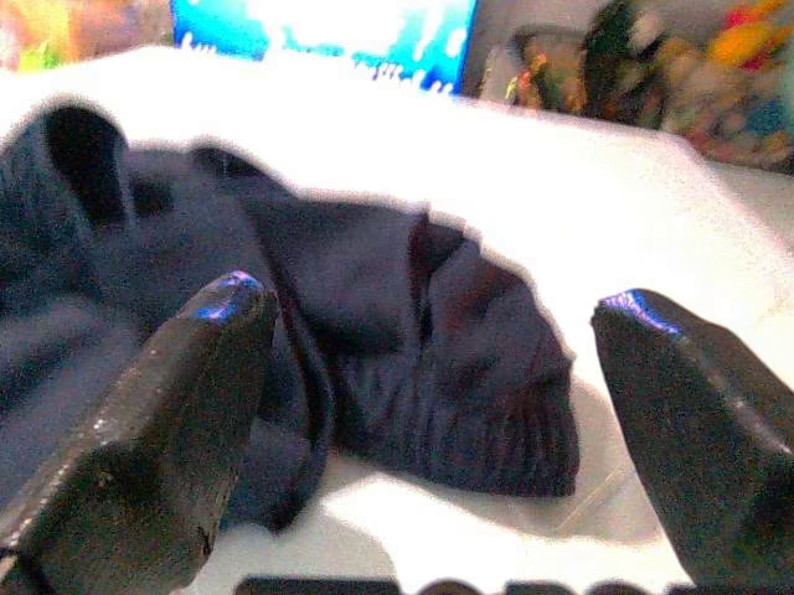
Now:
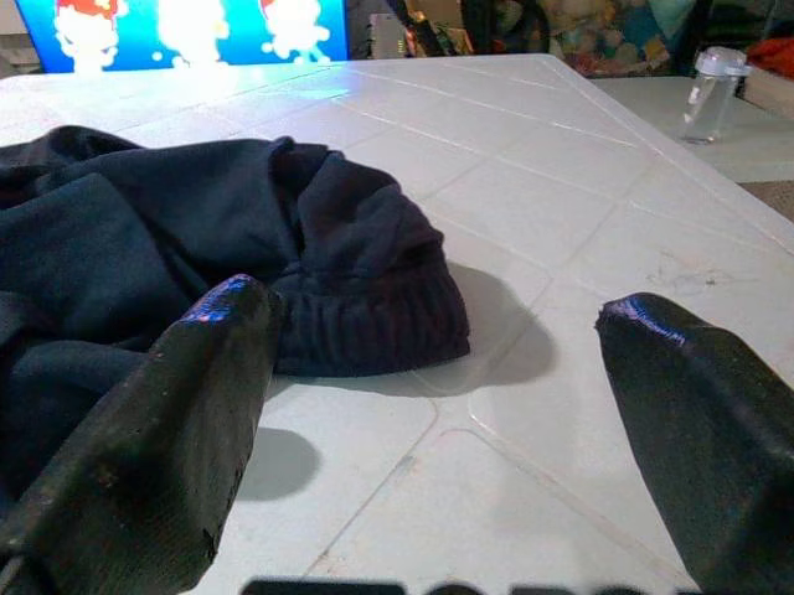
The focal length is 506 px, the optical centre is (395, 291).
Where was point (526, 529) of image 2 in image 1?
out of view
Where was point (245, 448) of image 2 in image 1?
on the gripper
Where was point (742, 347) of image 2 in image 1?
on the gripper
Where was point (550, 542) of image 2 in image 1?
out of view
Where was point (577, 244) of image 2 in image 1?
hidden
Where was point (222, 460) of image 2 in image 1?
on the gripper
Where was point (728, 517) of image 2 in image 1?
on the gripper
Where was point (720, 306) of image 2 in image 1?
out of view
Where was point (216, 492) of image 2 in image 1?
on the gripper
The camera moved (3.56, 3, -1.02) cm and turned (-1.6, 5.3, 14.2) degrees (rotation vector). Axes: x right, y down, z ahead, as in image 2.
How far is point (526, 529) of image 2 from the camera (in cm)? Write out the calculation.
Same point in image 1: out of view, so can't triangulate
Estimated depth ~ 15.8 cm
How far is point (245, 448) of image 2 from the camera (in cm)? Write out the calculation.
Same point in image 1: it moves with the camera, so can't triangulate
Estimated depth ~ 8.5 cm
